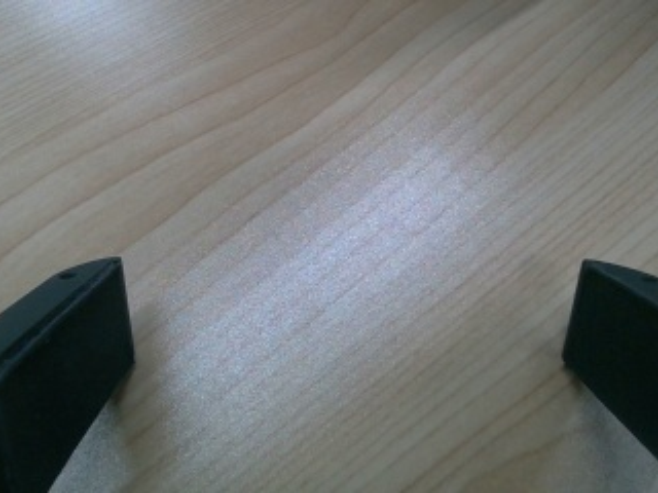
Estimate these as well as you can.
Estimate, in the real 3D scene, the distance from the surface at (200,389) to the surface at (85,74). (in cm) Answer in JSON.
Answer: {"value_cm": 10.2}
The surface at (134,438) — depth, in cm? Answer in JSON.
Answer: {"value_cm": 8.9}
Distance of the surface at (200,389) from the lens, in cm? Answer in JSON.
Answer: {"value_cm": 9.4}
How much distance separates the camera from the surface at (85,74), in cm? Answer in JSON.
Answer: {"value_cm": 13.2}
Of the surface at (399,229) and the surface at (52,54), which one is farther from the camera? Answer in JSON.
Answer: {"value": "surface at (52,54)"}
